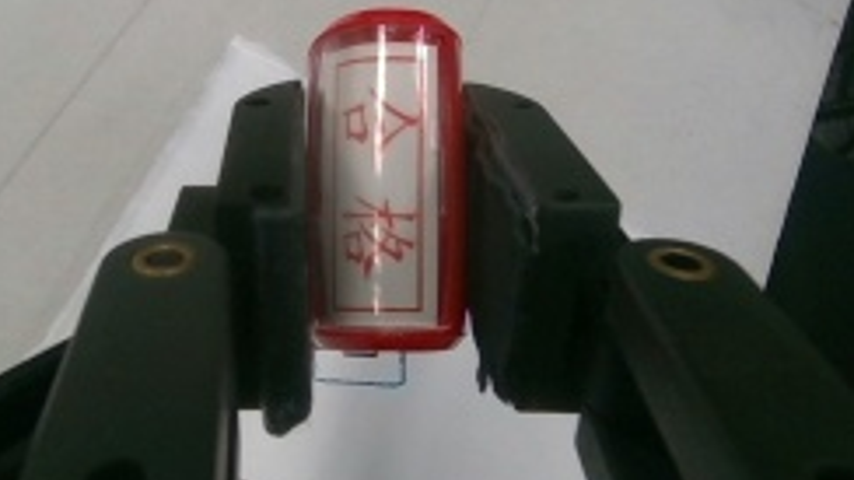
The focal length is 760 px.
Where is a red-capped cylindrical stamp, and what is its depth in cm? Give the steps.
Location: (383, 57)
Endpoints: (386, 12), (386, 348)
Apparent span = 348 − 12 = 336 px
Physical span ≈ 4.7 cm
Depth = focal length × physical span ÷ apparent span = 760 × 4.7 ÷ 336 = 10.6 cm
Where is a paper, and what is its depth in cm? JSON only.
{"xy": [439, 474], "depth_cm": 18.9}
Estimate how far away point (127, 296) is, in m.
0.074
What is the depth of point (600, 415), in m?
0.083
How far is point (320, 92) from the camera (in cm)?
10.9
